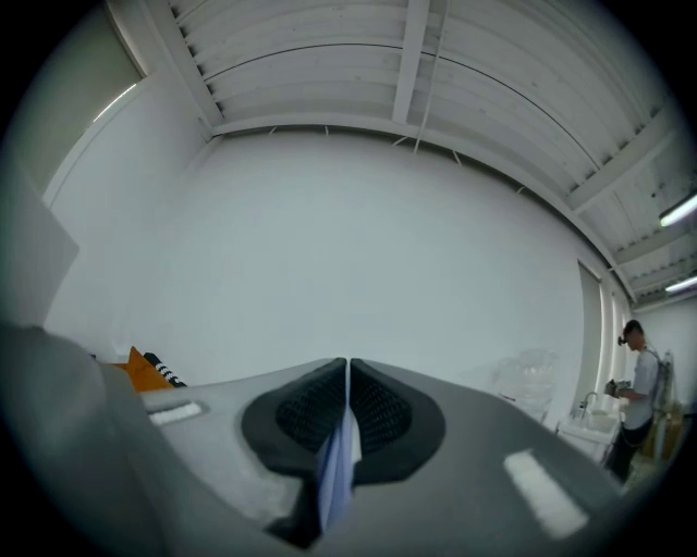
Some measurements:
Q: Camera-to-point at (353, 202) range (m)?
A: 0.922 m.
Q: Camera-to-point at (363, 161) range (m)?
A: 1.032 m.
Q: Camera-to-point at (200, 276) range (m)?
A: 0.816 m.
Q: Camera-to-point at (225, 224) range (m)?
A: 0.914 m.
Q: Camera-to-point at (256, 161) range (m)?
A: 1.089 m.
Q: Camera-to-point at (436, 263) range (m)?
A: 0.810 m.
Q: the depth at the point at (344, 184) (m)?
A: Approximately 0.969 m.
Q: How far are the point at (256, 161) and the point at (436, 263) from each other (m)?
A: 1.546 m or so.
